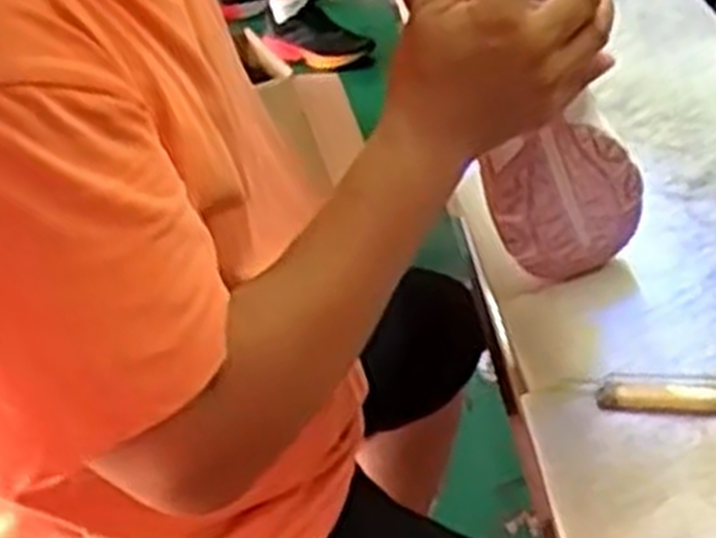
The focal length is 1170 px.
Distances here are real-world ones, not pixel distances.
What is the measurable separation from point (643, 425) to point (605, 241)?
156mm

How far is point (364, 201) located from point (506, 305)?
22.3 centimetres

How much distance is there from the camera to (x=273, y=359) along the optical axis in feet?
2.045

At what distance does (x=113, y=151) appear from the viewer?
551mm

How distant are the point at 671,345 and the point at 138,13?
402 mm

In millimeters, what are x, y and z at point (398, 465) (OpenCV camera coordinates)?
(45, 220, 1305)

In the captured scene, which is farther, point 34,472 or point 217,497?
point 217,497

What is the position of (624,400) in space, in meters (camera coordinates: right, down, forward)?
(0.166, 0.082, 0.724)

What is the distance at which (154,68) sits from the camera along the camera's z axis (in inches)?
24.44

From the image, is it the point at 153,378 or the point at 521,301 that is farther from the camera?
the point at 521,301

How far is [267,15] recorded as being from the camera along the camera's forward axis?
2.869 metres

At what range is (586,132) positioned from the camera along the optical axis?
734 millimetres

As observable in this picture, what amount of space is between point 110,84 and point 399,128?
0.165m

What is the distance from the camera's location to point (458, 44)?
63.1 cm

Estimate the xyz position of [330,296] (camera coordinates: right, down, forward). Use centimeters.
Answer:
(-1.5, 1.5, 63.8)

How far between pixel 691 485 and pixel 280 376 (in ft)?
0.813

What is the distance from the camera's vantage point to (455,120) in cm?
64.9

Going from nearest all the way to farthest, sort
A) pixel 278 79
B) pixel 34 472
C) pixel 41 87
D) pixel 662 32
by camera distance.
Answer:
pixel 41 87, pixel 34 472, pixel 662 32, pixel 278 79

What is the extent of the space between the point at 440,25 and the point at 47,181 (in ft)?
0.747

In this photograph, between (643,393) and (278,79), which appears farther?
(278,79)

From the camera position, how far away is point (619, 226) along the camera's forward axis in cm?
80.6

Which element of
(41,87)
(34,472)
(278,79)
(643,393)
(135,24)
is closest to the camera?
(41,87)

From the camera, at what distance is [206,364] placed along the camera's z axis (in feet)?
1.954
